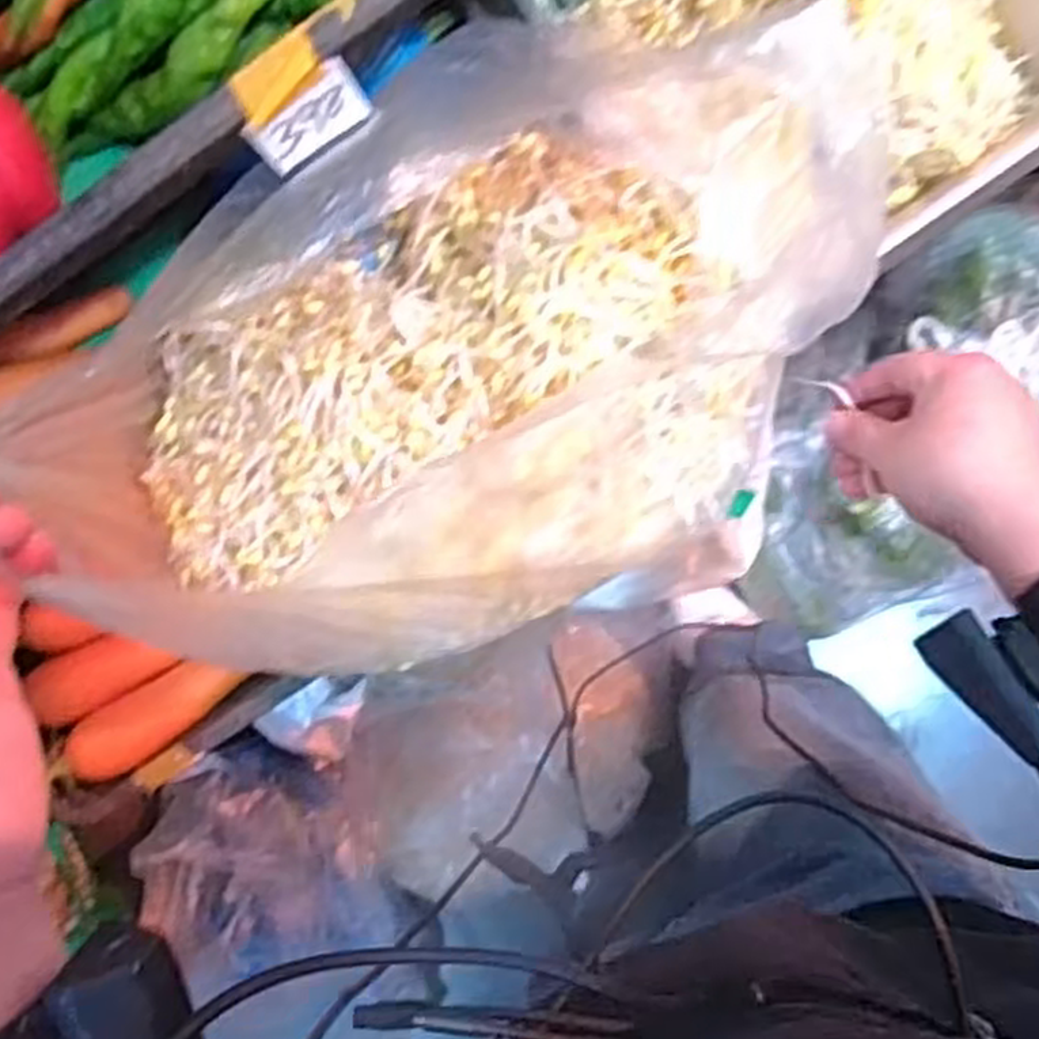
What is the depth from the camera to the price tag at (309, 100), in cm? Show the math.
Edges: (245, 138), (346, 64)
Physical size parallel to the image plane ≈ 6.2 cm
Size in the image = √((346 - 245)² + (138 - 64)²) = 125 px
Focal length ≈ 1010 px
Distance = focal length · physical size / size in the image = 1010 · 6.2 / 125 = 50.1 cm
